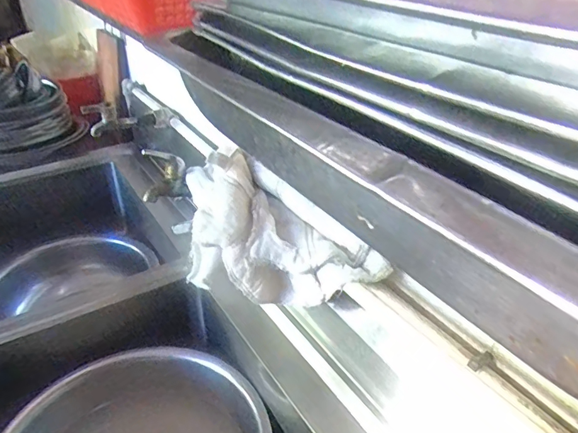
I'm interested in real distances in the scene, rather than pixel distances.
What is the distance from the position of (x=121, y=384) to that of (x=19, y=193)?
66.1cm

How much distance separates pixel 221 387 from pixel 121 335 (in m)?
0.199

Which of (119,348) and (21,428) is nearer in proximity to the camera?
(21,428)

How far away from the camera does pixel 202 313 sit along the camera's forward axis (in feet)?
2.895

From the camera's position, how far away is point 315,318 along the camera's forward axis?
627 millimetres

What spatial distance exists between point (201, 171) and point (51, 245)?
0.571 meters

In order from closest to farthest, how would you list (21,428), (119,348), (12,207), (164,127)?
(21,428), (119,348), (164,127), (12,207)

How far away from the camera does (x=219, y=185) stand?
2.041ft

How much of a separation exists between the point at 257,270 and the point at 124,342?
1.317 feet

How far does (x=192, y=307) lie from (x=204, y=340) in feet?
0.276

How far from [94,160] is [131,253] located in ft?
1.041

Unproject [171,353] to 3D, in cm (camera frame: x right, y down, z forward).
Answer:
(-20.2, 23.5, 80.8)

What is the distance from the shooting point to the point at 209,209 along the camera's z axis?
593mm

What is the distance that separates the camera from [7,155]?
108.6cm

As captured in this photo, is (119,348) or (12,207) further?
(12,207)

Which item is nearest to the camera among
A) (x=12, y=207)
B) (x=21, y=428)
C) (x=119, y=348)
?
(x=21, y=428)

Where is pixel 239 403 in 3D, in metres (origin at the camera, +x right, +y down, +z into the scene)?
(-0.089, 0.338, 0.850)

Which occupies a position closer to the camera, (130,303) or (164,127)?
(130,303)

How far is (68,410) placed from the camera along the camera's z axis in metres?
0.749

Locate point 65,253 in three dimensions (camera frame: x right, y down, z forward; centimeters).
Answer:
(-50.3, 8.4, 106.1)

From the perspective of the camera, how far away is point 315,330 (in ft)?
2.092

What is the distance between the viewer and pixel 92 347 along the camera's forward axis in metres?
0.800

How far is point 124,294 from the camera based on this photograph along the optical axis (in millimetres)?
788
